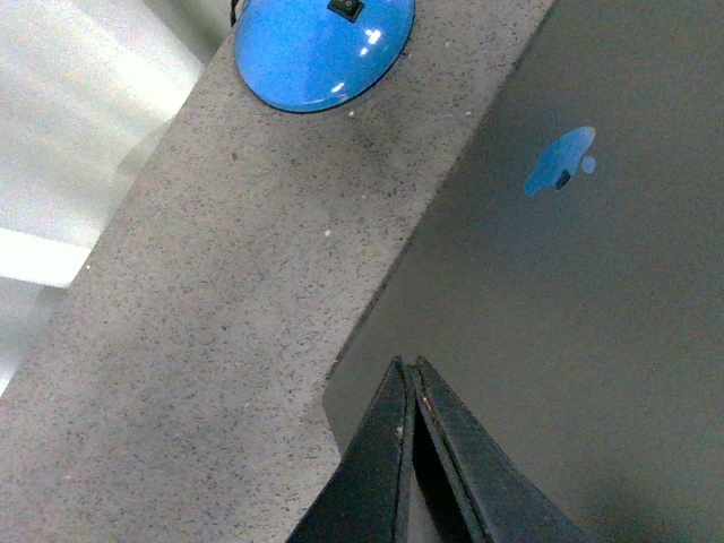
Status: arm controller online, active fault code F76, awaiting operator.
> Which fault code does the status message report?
Fault code F76
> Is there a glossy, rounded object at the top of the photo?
Yes, there is a glossy, rounded object at the top edge.
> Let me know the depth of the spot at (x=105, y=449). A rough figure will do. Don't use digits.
thirty-two centimetres
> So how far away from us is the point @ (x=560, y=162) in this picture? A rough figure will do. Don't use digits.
twenty-five centimetres
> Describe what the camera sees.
A speckled brown-grey surface runs diagonally across the view, with a pale white area at the upper left and a smooth dark grey panel on the right. A shiny blue rounded object sits at the top edge, and a smaller blue mark or reflection shows on the dark panel. Dark pointed gripper parts reach in from the bottom.
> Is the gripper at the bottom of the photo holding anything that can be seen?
No, nothing can be seen held in the gripper.
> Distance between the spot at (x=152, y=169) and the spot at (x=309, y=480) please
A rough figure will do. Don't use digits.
twenty-seven centimetres
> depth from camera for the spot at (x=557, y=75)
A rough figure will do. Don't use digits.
twenty-seven centimetres
